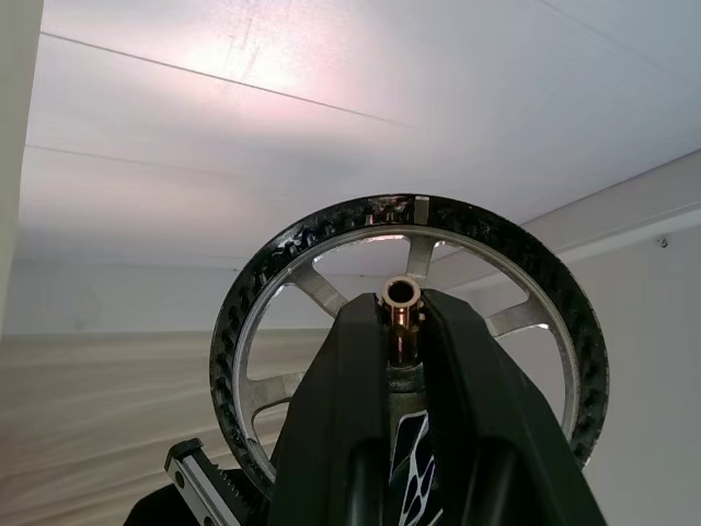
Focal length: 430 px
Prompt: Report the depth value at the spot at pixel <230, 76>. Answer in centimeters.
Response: The spot at pixel <230, 76> sits about 79.3 centimeters away.

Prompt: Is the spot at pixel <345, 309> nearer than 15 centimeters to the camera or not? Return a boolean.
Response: True

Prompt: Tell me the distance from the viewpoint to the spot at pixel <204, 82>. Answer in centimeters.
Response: Around 80.0 centimeters.

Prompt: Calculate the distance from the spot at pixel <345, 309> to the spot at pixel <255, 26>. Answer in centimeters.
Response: Around 77.4 centimeters, point to point.

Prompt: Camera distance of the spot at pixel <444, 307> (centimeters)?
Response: The depth is 8.9 centimeters.

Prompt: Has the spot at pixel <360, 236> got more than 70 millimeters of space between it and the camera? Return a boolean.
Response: True

